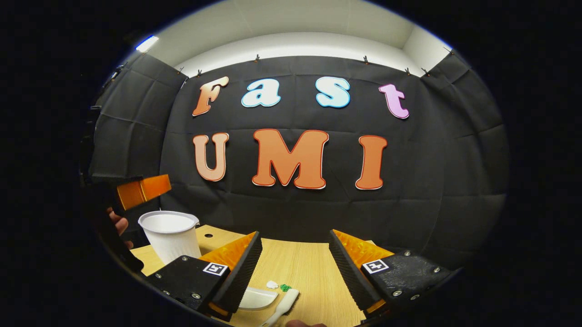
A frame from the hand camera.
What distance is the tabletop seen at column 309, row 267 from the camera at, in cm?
Its depth is about 46.6cm.

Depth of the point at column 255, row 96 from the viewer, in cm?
The depth is 61.6cm.

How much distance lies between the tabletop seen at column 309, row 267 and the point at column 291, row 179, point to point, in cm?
Straight line: 45.3cm.

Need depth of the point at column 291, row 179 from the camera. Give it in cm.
63.6cm from the camera.

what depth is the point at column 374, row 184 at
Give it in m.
Around 0.590m.

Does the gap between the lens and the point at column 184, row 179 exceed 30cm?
yes

